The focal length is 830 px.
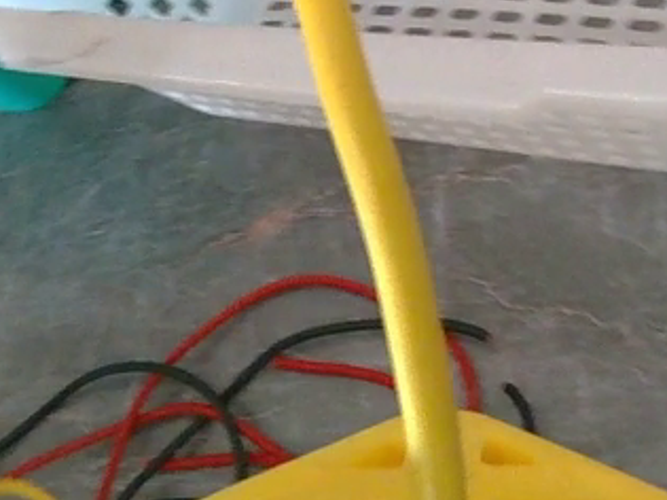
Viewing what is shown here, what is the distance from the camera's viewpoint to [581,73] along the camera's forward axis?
0.141 meters

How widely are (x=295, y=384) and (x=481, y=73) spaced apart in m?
0.139

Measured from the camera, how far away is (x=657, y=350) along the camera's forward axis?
219 millimetres

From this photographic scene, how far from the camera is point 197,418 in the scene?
0.886 feet

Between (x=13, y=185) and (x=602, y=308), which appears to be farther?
(x=13, y=185)

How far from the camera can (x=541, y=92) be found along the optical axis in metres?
0.143

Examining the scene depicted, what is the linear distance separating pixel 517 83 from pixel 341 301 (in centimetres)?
13.3

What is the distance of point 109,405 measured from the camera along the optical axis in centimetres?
28.8

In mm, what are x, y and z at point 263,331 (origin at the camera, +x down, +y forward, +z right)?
(25, 275, -21)

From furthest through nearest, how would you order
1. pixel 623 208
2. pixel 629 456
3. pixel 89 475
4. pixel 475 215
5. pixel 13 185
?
pixel 13 185 → pixel 89 475 → pixel 475 215 → pixel 623 208 → pixel 629 456

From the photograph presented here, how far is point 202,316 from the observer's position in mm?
287

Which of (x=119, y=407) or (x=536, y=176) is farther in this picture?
(x=119, y=407)

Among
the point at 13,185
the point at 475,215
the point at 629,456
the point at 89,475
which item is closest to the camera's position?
the point at 629,456

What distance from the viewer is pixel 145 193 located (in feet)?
1.047

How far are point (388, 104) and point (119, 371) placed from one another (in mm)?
167

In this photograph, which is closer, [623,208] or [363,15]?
[623,208]

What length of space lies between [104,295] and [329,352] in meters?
0.092

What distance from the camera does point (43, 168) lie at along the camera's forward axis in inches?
13.70

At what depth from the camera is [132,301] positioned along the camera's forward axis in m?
0.301

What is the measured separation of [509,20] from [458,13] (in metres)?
0.019

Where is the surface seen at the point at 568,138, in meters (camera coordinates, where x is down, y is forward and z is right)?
(-0.029, 0.213, 0.063)

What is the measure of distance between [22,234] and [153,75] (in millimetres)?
173

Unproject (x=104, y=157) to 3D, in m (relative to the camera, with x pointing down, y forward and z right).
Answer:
(-0.037, 0.336, -0.088)
